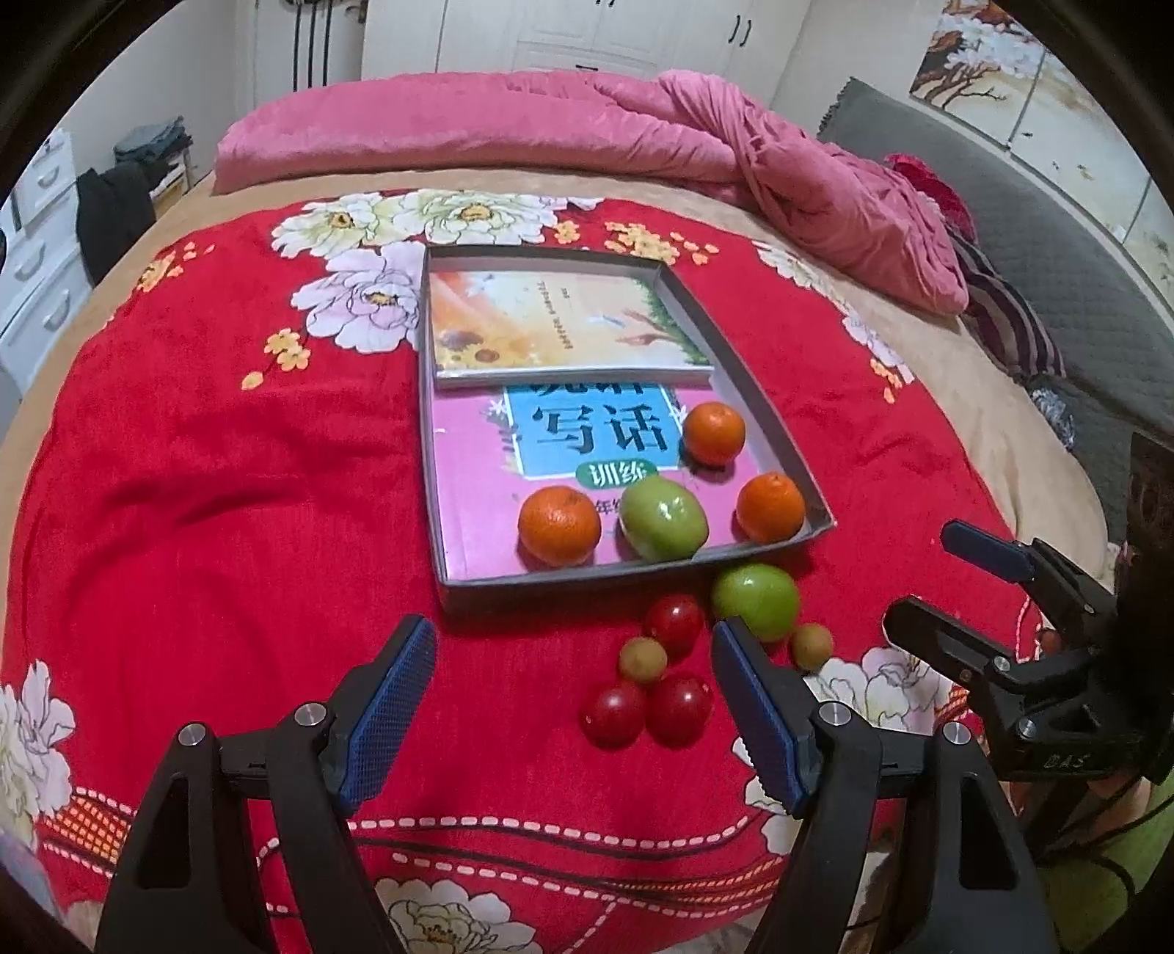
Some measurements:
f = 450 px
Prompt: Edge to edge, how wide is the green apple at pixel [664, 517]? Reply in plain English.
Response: Just about 1.6 inches.

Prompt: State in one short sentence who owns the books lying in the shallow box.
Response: I can't tell from the photo who owns the books.

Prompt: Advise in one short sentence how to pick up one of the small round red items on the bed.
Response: Close the jaws gently around its middle so that it isn't crushed and doesn't roll away.

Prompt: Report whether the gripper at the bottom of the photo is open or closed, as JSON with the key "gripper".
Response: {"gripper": "open"}

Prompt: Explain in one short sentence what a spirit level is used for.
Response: A spirit level is used to check whether a surface is perfectly horizontal or vertical.

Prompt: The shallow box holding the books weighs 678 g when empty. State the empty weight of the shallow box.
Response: 678 g

